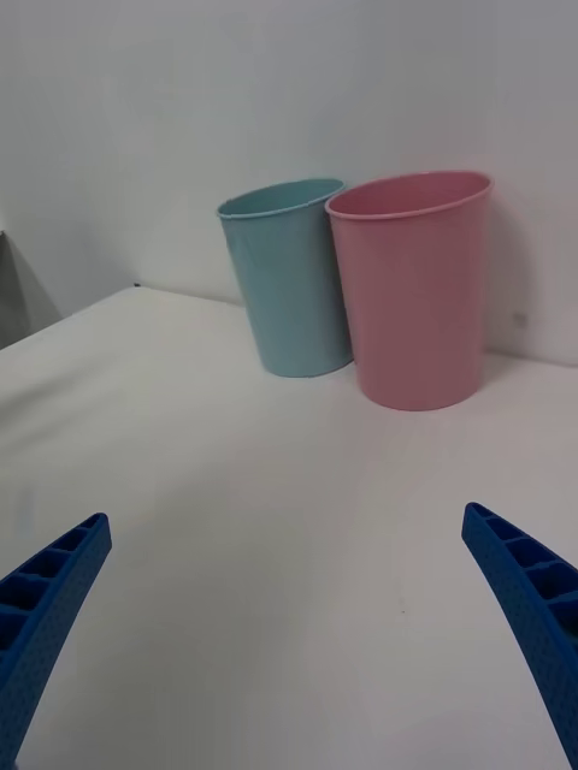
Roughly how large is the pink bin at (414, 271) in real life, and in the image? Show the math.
Physical span ≈ 26.5 cm
Opposite edges: (406, 175), (436, 408)
Apparent span = sqrt((436 - 406)^2 + (408 - 175)^2) = 235 px
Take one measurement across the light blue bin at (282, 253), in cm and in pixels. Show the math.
Physical span ≈ 26.1 cm
Opposite edges: (279, 184), (288, 375)
Apparent span = sqrt((288 - 279)^2 + (375 - 184)^2) = 191 px
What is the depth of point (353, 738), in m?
0.28
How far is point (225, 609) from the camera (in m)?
0.37
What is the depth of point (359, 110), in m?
0.55
